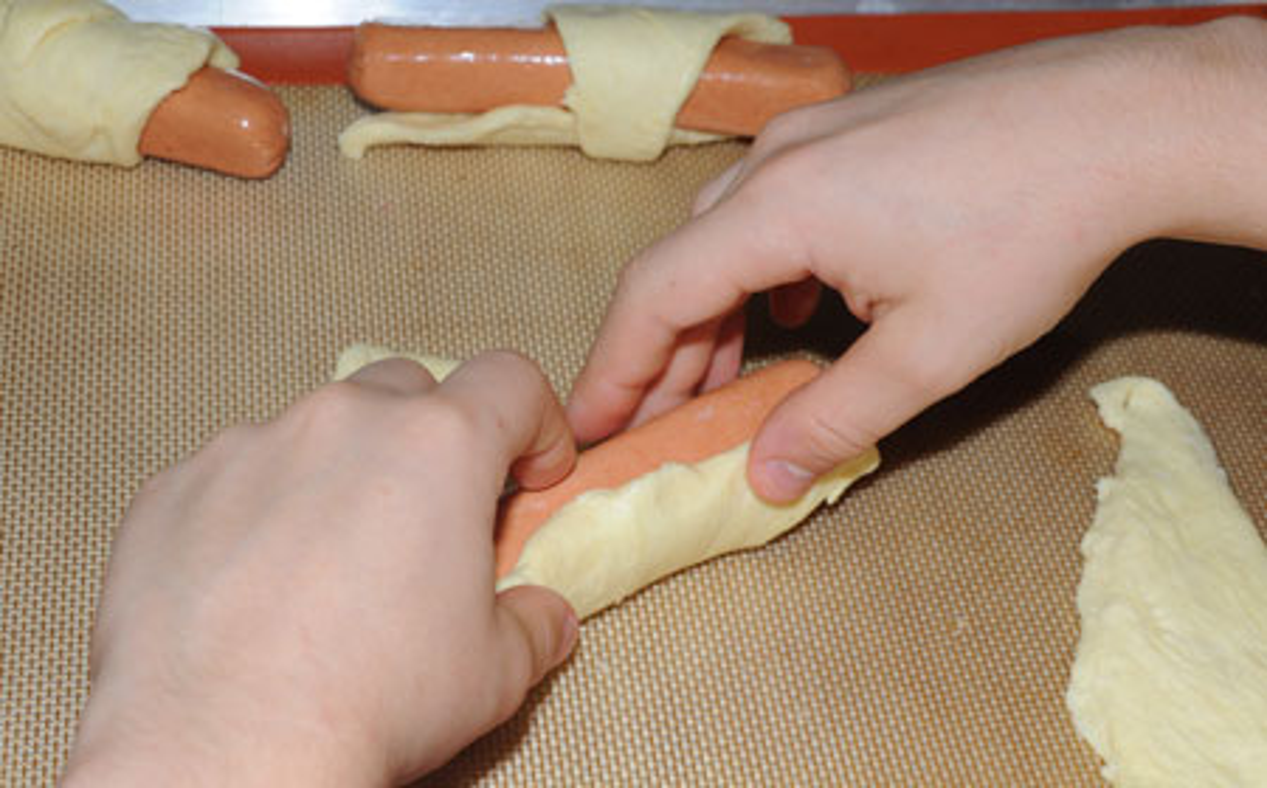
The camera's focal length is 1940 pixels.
1. Edge to edge, how wide is the hot dog sausage at 547,74?
Roughly 2.0 cm.
2. In the real world, how long is the rolled dough at 646,516?
About 12.9 cm.
3. Next: overall length of the hot dog sausage at 547,74.
13.6 cm.
4. Which is closer: the hot dog sausage at 547,74, the rolled dough at 646,516?
Going with the rolled dough.
